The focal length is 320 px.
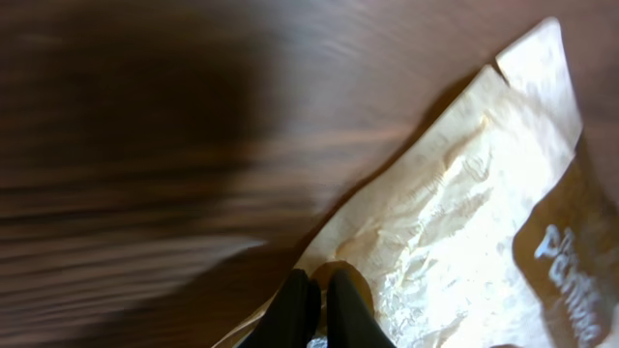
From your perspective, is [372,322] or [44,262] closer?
[372,322]

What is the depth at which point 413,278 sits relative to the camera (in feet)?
0.40

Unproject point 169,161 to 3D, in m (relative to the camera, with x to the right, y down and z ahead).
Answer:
(-0.042, -0.004, 0.093)

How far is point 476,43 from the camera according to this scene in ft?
0.33

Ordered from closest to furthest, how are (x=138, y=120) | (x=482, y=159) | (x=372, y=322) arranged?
(x=372, y=322)
(x=138, y=120)
(x=482, y=159)

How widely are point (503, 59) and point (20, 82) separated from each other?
14.0 centimetres

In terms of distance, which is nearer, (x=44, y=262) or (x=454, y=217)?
(x=44, y=262)

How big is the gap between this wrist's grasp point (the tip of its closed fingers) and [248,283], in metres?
0.03

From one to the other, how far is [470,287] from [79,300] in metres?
0.15

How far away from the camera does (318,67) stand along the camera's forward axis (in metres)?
0.09

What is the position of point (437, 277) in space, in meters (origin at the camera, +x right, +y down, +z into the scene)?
(0.051, 0.041, 0.125)

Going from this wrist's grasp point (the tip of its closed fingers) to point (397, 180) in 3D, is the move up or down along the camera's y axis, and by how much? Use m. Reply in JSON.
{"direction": "up", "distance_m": 0.032}

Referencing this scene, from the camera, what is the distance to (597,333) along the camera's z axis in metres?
0.17

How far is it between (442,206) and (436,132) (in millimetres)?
27

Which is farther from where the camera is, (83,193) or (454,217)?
(454,217)

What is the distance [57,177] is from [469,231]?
0.14m

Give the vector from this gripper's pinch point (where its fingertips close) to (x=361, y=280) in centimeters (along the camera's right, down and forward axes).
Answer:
(1.9, 0.4, 1.7)

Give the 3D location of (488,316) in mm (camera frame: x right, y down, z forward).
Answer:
(81, 64, 141)

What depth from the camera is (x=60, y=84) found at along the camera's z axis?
8.1 centimetres

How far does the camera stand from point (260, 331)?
6.0 centimetres

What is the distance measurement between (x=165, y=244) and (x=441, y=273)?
0.339ft

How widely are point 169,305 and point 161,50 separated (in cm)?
8.4

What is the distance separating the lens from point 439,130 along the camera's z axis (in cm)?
10.6

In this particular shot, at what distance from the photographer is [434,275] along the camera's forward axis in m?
0.12

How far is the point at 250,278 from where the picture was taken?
0.368 ft

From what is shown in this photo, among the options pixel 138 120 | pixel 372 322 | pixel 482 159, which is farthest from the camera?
pixel 482 159

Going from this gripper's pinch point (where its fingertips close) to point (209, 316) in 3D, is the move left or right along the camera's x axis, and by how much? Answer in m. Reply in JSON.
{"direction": "left", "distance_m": 0.036}
